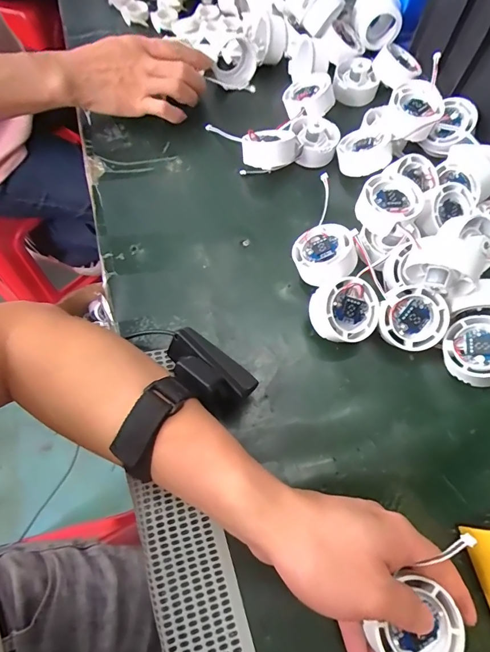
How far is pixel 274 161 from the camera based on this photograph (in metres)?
0.391

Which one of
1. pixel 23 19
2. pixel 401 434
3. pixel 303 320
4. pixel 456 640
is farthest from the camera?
pixel 23 19

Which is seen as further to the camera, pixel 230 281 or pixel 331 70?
pixel 331 70

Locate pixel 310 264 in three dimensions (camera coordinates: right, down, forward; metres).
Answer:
(0.058, -0.054, 0.344)

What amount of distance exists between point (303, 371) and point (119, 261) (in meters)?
0.202

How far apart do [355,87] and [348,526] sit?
1.556 ft

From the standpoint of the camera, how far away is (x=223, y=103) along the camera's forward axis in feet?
1.630

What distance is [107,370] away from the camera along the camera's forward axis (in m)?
0.264

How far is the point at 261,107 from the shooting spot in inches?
20.43

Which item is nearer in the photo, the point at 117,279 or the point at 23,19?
the point at 117,279

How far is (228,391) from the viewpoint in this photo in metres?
0.279

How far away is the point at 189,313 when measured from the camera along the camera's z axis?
0.351 metres

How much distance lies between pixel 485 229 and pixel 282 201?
0.652 feet

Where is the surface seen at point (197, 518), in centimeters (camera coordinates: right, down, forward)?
(-3.4, 13.8, 27.6)

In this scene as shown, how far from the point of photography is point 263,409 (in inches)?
12.53

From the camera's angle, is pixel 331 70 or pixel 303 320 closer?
pixel 303 320

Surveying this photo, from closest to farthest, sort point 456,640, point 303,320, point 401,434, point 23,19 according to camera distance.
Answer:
point 456,640
point 401,434
point 303,320
point 23,19

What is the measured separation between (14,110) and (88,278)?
67.3 cm

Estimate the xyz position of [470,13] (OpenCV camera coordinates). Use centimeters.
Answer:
(23.1, -32.0, 39.6)

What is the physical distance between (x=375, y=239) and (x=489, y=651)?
32.6cm

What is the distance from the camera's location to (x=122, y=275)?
14.37 inches

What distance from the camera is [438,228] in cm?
36.5

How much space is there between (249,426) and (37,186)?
662 mm
